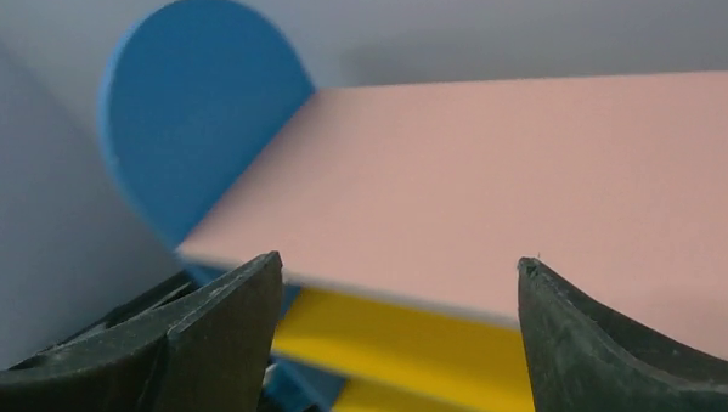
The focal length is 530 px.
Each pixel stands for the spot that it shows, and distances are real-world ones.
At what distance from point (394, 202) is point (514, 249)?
0.095 meters

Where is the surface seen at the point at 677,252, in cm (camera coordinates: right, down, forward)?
(14.6, 2.2, 23.2)

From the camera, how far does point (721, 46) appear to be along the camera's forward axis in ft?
1.192

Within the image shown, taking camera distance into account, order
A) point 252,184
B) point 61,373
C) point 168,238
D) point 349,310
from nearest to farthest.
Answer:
point 61,373
point 168,238
point 252,184
point 349,310

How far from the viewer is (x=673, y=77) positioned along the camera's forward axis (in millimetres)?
317

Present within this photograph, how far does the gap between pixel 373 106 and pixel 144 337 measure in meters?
0.367

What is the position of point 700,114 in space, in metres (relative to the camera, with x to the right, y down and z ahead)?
(0.195, -0.053, 0.285)

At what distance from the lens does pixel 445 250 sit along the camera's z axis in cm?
29.3

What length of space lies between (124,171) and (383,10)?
0.835 ft

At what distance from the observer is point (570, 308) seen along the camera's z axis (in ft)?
0.324

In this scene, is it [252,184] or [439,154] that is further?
[252,184]

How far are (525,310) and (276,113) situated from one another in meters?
0.371

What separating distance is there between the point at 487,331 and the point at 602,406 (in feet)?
1.085

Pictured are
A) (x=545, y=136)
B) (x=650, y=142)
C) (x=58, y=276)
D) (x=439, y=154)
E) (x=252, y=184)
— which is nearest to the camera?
(x=650, y=142)

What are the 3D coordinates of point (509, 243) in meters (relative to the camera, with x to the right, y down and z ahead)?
(0.079, 0.020, 0.278)

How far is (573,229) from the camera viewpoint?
26.6cm

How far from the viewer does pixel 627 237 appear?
249mm

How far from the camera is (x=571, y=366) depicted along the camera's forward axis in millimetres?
91

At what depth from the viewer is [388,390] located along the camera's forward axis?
55.1 centimetres

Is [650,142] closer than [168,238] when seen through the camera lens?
Yes

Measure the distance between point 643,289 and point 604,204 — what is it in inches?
2.26

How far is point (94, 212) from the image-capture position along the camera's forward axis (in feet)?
2.698

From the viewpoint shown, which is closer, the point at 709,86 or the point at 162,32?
the point at 709,86
